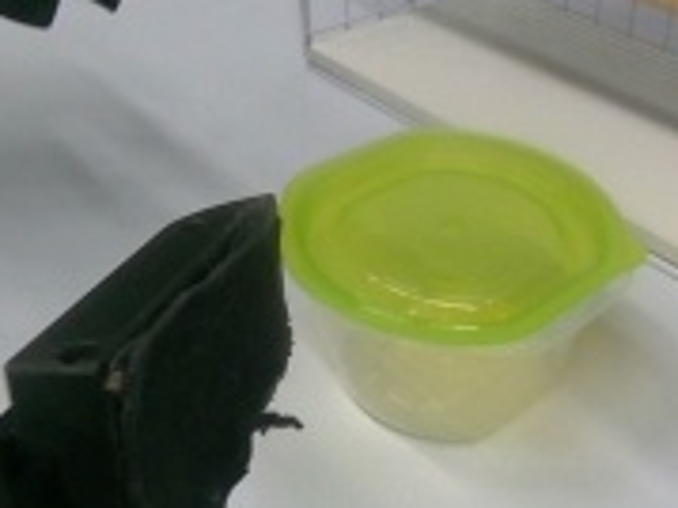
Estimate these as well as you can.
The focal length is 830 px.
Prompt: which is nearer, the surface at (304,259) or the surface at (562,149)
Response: the surface at (304,259)

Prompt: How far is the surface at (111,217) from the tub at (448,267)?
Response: 177 millimeters

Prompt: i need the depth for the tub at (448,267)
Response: 247 millimeters

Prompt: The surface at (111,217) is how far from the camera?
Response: 371 millimeters

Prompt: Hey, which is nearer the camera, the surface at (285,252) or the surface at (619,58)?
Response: the surface at (285,252)

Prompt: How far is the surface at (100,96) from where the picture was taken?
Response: 454 millimeters

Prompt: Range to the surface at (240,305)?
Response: 87 millimeters

